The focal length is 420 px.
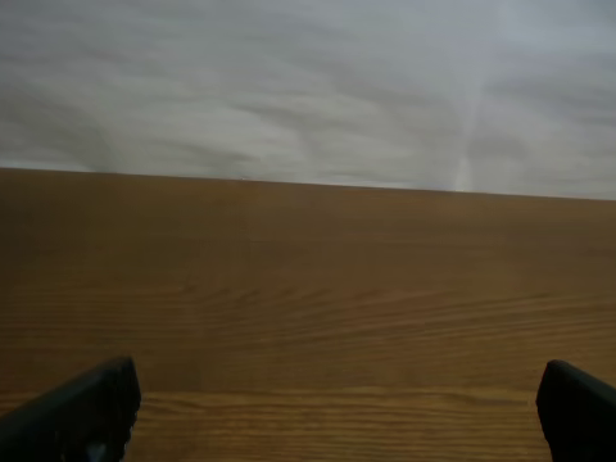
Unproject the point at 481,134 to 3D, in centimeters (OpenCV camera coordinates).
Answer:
(26.4, -14.7, 61.3)

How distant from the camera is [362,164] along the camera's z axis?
63.5 cm

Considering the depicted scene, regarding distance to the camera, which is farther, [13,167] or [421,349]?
[13,167]

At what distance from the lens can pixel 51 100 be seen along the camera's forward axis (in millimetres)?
579

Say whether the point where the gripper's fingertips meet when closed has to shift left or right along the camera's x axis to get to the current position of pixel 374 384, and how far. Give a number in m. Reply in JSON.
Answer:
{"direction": "right", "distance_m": 0.045}

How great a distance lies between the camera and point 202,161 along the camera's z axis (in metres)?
0.62

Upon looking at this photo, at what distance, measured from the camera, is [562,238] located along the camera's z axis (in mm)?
544

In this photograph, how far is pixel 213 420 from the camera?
0.28 metres

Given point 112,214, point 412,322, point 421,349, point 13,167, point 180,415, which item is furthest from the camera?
point 13,167

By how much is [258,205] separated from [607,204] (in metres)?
0.57

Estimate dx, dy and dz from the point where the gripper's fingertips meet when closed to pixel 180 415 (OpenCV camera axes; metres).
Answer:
(-0.092, 0.089, 0.190)

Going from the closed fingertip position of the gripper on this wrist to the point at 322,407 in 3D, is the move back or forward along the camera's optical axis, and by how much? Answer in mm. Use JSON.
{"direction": "forward", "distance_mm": 200}

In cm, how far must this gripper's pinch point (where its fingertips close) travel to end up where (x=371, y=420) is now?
21.7

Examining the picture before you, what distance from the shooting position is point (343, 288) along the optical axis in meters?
0.42

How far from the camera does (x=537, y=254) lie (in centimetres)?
49.8

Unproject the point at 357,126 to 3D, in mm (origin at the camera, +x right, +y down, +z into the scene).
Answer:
(73, -153, 604)

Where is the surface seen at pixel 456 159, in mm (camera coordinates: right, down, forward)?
(231, -111, 632)

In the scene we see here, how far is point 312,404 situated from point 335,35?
0.46 m

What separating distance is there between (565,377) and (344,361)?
0.27 m

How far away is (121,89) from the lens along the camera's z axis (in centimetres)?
57.3

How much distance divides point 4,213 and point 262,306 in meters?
0.35

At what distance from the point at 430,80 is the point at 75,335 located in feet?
1.70

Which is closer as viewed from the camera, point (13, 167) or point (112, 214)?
point (112, 214)

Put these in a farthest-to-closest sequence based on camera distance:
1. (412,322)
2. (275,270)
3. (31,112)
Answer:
(31,112), (275,270), (412,322)

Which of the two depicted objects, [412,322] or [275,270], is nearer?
[412,322]

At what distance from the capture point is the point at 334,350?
13.57 inches

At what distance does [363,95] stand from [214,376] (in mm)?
429
